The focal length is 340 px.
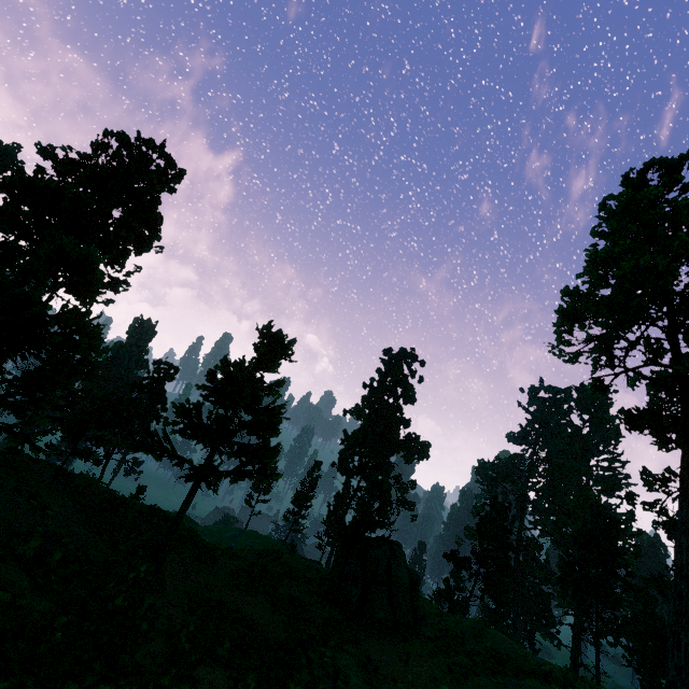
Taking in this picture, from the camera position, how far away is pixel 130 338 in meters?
79.8

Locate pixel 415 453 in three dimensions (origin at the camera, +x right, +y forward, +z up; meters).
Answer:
(11.73, 57.31, -18.18)

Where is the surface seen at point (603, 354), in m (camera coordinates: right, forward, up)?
(15.79, 21.02, -0.62)

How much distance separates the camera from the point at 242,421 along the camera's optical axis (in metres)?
16.4

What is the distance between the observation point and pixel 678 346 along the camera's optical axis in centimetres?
1808

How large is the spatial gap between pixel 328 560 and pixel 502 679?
42.4 meters

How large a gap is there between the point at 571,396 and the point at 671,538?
37380mm

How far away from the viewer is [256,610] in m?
14.0

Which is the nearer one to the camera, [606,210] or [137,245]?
[606,210]

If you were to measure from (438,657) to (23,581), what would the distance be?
15.9 m

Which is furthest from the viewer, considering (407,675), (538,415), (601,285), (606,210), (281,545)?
(538,415)

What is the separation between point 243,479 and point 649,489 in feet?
99.4

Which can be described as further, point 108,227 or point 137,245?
point 137,245

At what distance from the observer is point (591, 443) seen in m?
72.8

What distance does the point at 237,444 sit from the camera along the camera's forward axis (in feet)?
53.5

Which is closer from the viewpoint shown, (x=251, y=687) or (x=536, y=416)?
(x=251, y=687)

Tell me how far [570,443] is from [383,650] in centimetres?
7070

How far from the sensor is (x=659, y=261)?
16375 mm

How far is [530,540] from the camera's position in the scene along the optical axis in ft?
242

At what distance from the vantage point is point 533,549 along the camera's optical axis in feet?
240

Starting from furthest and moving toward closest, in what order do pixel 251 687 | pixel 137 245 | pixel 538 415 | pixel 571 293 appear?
pixel 538 415 → pixel 137 245 → pixel 571 293 → pixel 251 687

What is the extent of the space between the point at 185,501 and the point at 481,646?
15316 millimetres

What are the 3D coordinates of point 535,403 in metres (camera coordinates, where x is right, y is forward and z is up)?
(43.68, 78.75, -13.41)
